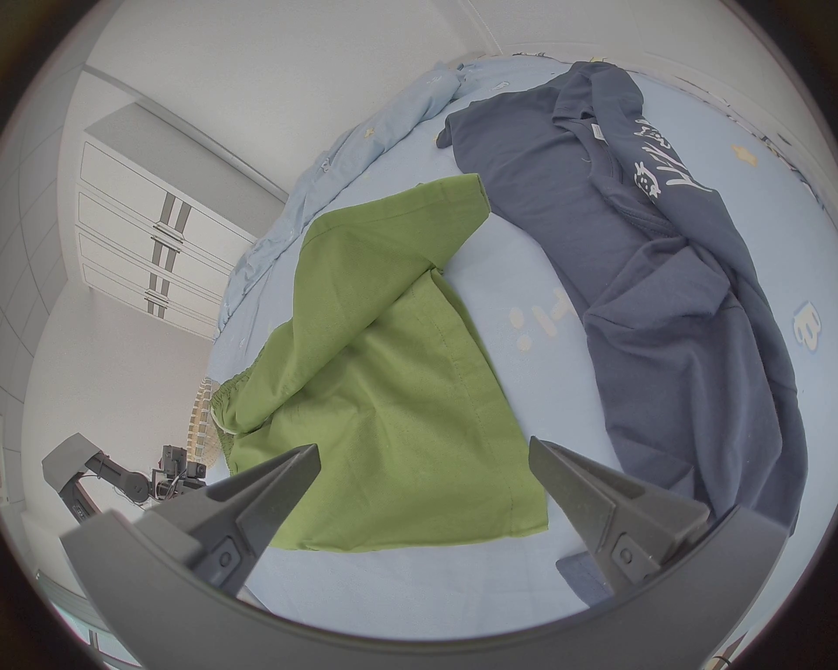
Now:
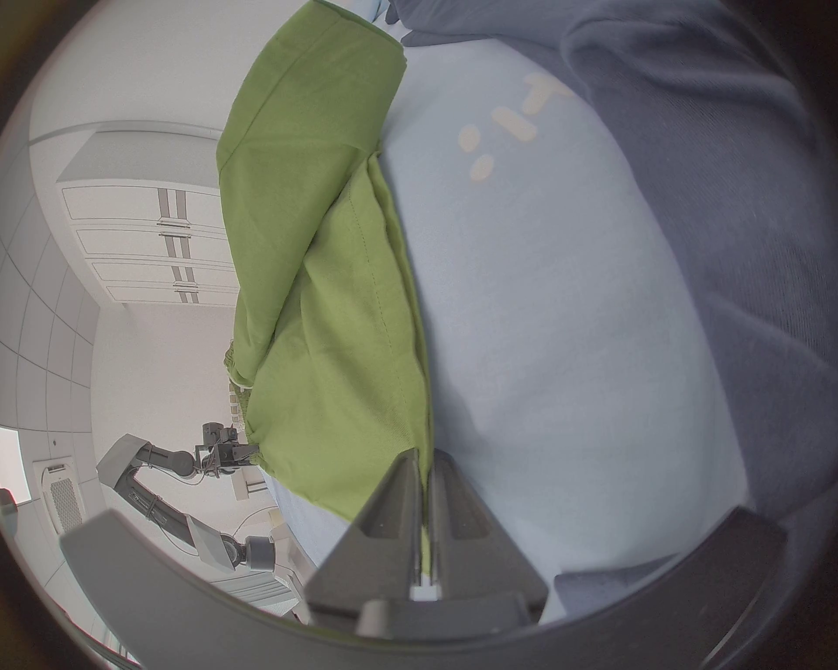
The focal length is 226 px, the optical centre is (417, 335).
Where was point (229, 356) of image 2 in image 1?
[217, 397]
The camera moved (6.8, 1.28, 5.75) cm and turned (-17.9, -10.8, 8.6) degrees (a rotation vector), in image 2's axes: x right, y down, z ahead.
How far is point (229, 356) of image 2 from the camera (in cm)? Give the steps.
Match in image 1: (217, 397)
Lens distortion: too large to triangulate
Depth ≈ 31.7 cm
